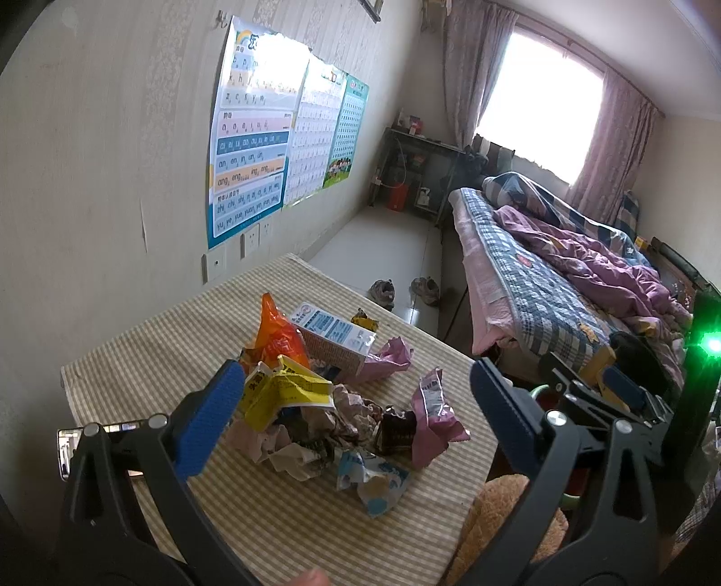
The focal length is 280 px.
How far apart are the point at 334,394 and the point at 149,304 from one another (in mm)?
496

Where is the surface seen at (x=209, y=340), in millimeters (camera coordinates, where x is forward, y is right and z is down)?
(373, -226, 86)

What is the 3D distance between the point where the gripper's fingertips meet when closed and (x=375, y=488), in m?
0.22

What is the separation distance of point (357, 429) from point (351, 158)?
1.58 meters

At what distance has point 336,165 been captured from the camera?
4.449ft

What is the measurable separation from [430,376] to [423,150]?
8.104 ft

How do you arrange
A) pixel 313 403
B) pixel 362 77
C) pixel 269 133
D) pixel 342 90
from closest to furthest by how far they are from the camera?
1. pixel 313 403
2. pixel 269 133
3. pixel 342 90
4. pixel 362 77

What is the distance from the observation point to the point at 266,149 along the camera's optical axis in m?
0.73

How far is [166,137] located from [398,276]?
1.31 m

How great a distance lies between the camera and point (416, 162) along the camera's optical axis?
7.880 feet

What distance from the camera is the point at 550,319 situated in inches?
21.71

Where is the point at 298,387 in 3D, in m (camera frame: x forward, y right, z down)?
(0.244, -0.056, 0.097)

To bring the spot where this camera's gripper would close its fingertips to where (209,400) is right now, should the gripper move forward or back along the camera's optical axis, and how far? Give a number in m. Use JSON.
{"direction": "back", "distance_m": 0.051}

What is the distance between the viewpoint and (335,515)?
0.22m

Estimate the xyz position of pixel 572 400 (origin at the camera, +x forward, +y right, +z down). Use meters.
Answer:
(0.101, 0.109, 0.060)

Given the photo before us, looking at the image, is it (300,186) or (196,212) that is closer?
(196,212)

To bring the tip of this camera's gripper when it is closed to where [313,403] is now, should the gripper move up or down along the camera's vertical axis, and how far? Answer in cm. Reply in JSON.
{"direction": "down", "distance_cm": 7.2}

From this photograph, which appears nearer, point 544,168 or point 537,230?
point 537,230

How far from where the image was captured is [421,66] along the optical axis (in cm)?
202.2

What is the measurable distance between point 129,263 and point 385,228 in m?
1.85

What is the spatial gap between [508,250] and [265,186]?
33.72 inches

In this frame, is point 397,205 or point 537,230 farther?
point 397,205

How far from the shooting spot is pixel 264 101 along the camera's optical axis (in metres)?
0.60

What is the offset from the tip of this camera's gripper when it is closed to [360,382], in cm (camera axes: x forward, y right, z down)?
(24.1, 0.3, 10.3)

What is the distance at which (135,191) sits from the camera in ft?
1.20

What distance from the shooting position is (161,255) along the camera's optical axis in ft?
1.62

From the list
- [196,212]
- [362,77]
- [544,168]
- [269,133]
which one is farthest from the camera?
[544,168]
